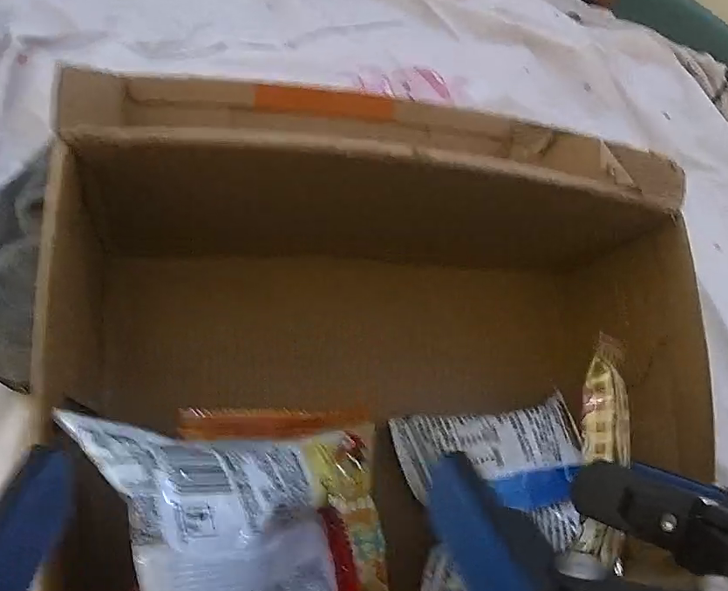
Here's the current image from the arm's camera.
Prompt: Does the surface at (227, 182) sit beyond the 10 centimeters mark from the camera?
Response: yes

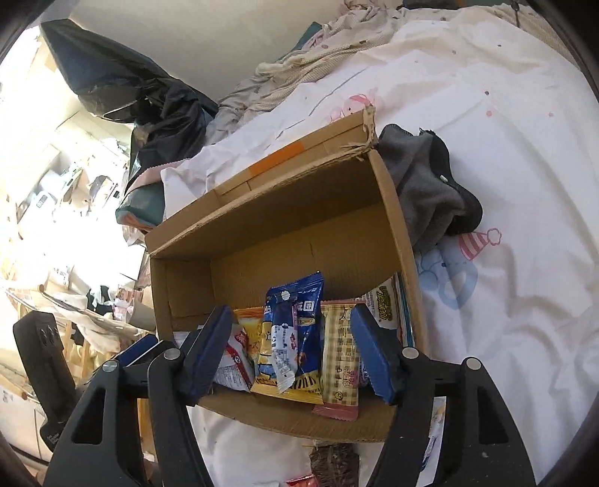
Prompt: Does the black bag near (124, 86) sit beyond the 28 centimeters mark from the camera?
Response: yes

